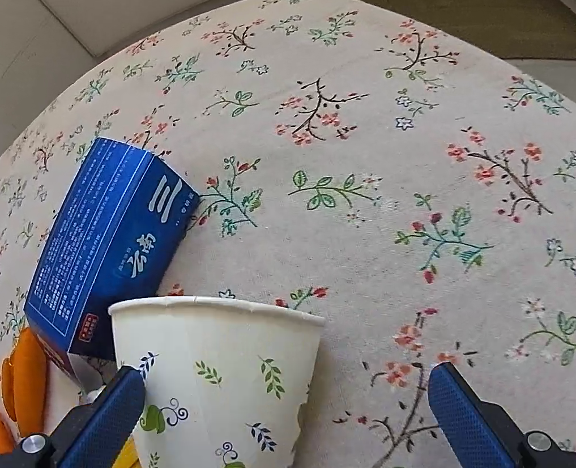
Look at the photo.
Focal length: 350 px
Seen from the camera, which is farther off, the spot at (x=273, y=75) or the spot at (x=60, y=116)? The spot at (x=60, y=116)
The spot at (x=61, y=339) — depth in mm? 135 millimetres
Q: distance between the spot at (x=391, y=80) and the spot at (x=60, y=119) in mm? 295 millimetres
